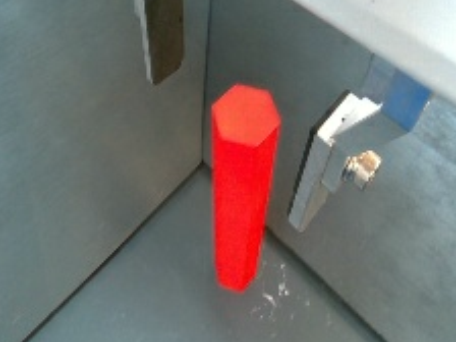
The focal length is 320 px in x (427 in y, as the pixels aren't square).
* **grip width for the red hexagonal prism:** 3.7 centimetres
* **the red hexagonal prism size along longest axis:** 15.1 centimetres
